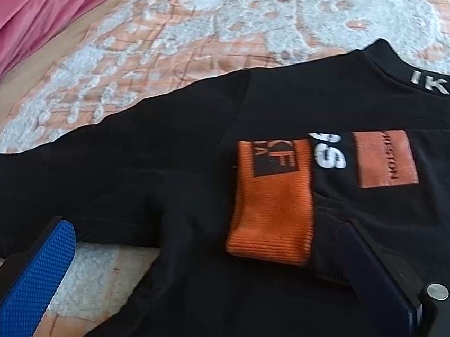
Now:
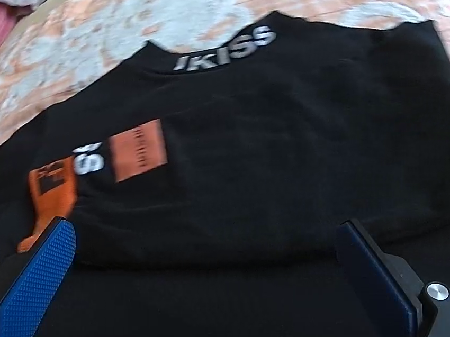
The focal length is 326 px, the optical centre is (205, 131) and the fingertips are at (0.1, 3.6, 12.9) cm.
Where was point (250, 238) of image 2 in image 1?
out of view
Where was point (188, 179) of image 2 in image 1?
[442, 207]
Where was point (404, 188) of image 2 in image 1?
out of view
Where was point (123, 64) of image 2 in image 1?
[354, 54]
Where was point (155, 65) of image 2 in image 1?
[390, 69]
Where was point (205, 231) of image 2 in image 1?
out of view
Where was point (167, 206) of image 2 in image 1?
[423, 230]
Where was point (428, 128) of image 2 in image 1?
out of view
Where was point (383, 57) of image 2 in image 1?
out of view
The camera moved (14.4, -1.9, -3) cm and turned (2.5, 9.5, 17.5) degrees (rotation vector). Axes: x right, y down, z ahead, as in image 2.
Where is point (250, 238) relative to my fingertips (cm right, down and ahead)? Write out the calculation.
In image 1: out of view, so can't triangulate
Depth ≈ 17.7 cm
Right of the camera ≈ 2.6 cm
Down from the camera ≈ 6.1 cm
From the fingertips = (right, down, depth) - fingertips = (2.6, 6.1, 17.7) - (0.1, 3.6, 12.9) = (2.5, 2.5, 4.8) cm
Between the fingers? no
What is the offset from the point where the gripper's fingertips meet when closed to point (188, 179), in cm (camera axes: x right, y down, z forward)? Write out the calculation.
In image 1: (442, 207)
Lens distortion: too large to triangulate
Depth ≈ 21.7 cm
Right of the camera = (x - centre x) * depth / focal length = (188 - 205) * 21.7 / 326 = -1.1 cm
Down from the camera = (y - centre y) * depth / focal length = (179 - 131) * 21.7 / 326 = 3.2 cm
From the fingertips = (right, down, depth) - fingertips = (-1.1, 3.2, 21.7) - (0.1, 3.6, 12.9) = (-1.2, -0.4, 8.8) cm
Between the fingers? no
